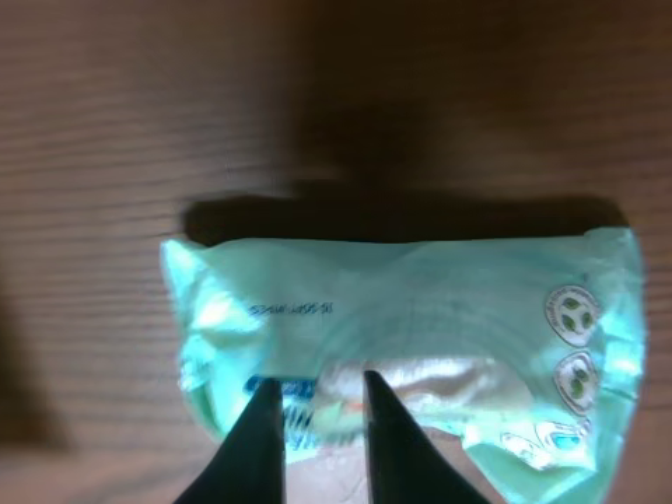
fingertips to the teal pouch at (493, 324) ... 4.5 cm
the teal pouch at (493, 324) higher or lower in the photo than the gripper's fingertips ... higher
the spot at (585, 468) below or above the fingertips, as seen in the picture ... below
